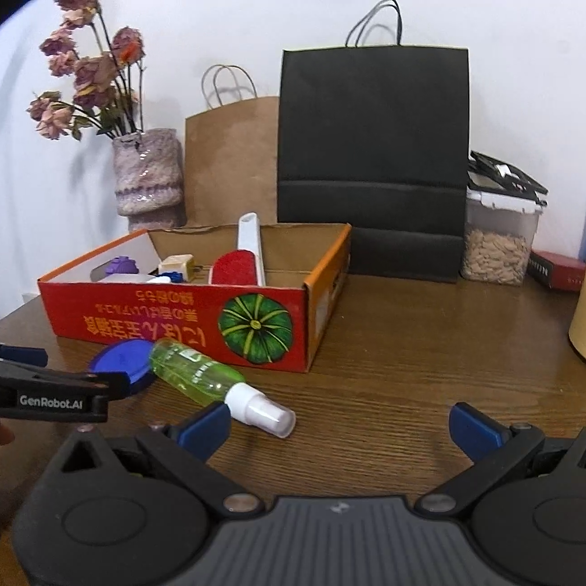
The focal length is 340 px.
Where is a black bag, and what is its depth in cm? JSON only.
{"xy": [374, 123], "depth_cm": 37.2}
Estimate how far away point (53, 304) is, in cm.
26.8
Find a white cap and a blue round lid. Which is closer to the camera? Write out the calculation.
White cap: pixel (251, 408), depth ≈ 18.7 cm
Blue round lid: pixel (128, 357), depth ≈ 23.8 cm
Depths: 18.7 < 23.8
Closer to the camera: white cap
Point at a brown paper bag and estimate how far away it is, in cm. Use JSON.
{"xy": [231, 141], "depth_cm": 45.7}
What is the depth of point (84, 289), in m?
0.248
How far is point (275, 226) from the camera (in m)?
0.431
